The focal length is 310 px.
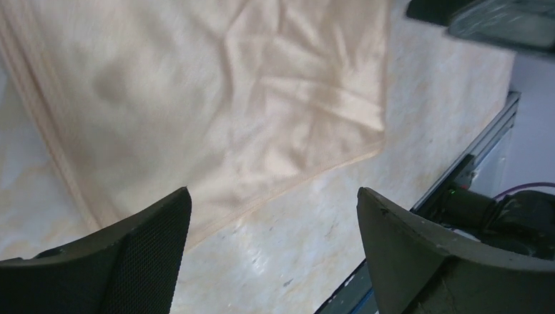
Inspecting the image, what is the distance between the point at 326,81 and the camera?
0.779ft

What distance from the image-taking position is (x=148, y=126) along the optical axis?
15.9 centimetres

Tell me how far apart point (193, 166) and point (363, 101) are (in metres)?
0.167

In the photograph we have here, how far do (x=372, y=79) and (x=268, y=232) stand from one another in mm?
162

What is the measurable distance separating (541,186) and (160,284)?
0.837 meters

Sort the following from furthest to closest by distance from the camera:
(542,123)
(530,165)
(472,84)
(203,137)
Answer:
(530,165) → (542,123) → (472,84) → (203,137)

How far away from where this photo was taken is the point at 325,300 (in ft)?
1.138

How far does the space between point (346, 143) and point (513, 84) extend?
1.777 ft

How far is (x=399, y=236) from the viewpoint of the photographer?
0.098 meters

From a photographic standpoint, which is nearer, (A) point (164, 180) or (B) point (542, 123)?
(A) point (164, 180)

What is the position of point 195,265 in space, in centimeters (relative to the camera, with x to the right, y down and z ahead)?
(-5.6, 7.4, 20.8)

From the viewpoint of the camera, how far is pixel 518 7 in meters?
0.172

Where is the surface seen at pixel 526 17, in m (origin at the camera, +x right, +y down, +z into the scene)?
(0.141, -0.079, 0.174)

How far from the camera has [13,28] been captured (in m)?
0.115

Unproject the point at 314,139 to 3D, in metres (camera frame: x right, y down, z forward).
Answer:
(0.029, -0.014, 0.248)

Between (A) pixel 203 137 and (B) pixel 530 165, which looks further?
(B) pixel 530 165

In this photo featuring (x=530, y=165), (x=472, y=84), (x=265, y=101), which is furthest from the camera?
(x=530, y=165)

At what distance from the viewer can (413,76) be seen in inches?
12.76

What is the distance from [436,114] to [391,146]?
0.103 meters

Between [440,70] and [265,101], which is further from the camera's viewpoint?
[440,70]

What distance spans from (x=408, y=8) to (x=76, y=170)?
0.248 metres

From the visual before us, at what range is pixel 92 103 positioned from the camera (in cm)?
13.9

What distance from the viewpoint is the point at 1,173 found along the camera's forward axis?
125 mm
